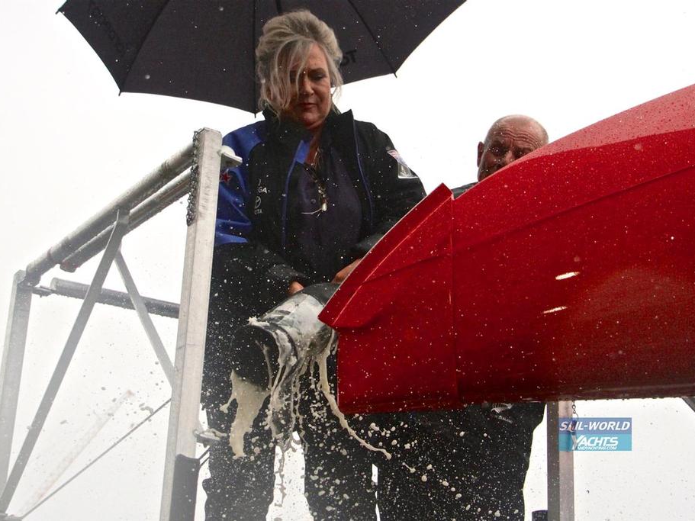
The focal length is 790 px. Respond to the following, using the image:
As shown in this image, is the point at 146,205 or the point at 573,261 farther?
the point at 146,205

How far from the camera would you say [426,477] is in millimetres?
1770

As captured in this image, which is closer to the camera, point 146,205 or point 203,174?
point 203,174

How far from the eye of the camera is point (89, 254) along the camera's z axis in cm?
231

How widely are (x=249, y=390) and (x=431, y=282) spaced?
53cm

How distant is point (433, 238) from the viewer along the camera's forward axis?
1.09m

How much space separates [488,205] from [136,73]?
60.9 inches

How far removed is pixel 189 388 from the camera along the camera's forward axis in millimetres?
1319

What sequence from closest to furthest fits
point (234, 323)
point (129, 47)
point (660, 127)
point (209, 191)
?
point (660, 127) → point (209, 191) → point (234, 323) → point (129, 47)

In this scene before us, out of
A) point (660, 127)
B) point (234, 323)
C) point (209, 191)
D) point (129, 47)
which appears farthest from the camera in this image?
point (129, 47)

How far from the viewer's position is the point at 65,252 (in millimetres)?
2262

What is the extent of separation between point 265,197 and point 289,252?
133 mm

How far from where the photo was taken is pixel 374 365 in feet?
3.81

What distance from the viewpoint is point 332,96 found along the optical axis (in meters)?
1.89

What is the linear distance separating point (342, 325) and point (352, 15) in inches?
58.0

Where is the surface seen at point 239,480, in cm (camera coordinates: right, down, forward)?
(-23, 47, 169)

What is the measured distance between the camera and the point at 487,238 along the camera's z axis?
1.05 metres

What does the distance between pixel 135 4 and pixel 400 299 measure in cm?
150

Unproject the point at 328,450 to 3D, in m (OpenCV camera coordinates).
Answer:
(-0.04, 0.40, 1.69)

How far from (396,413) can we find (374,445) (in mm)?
86

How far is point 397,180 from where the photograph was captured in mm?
1804

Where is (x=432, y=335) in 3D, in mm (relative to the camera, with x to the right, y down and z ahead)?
(116, 102, 1082)

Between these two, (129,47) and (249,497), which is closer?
(249,497)
